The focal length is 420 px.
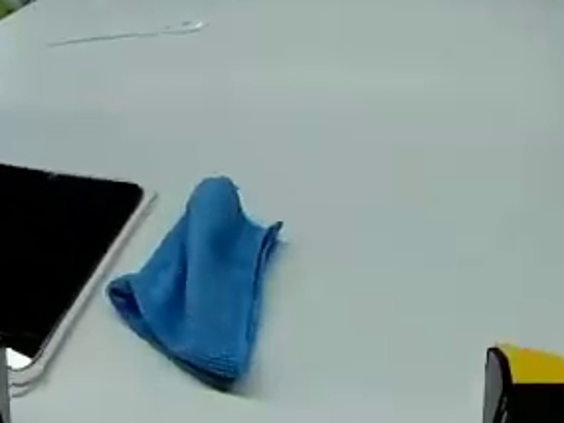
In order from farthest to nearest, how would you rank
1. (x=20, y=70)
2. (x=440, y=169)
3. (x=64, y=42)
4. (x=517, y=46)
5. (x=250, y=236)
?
(x=64, y=42) > (x=20, y=70) > (x=517, y=46) > (x=440, y=169) > (x=250, y=236)

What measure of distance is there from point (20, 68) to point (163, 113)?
0.366 metres

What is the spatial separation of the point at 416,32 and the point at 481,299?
1.335ft

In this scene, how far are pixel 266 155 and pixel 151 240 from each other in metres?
0.109

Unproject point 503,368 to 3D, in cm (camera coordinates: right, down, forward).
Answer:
(6.0, 4.3, 9.4)

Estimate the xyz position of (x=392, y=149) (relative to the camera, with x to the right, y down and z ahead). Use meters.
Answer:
(0.083, -0.045, 0.300)

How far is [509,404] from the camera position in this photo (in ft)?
0.265

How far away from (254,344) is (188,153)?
174 millimetres

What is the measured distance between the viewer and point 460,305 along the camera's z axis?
0.646ft

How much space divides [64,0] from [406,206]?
115.4 cm

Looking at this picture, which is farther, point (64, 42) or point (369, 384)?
point (64, 42)

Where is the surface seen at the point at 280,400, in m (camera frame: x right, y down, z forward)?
(0.001, 0.082, 0.169)

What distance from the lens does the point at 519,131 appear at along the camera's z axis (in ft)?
1.005

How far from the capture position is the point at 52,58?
547mm

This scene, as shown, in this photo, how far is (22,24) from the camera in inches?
32.18

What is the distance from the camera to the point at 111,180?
283mm

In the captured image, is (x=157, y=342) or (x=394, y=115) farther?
(x=394, y=115)

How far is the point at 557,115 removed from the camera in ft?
1.058

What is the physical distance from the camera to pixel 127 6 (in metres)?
0.744

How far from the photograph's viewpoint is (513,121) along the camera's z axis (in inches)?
12.55

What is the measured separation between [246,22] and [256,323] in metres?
0.492

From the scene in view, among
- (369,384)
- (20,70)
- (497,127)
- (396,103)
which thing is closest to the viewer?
(369,384)

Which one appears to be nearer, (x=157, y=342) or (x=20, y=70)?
(x=157, y=342)
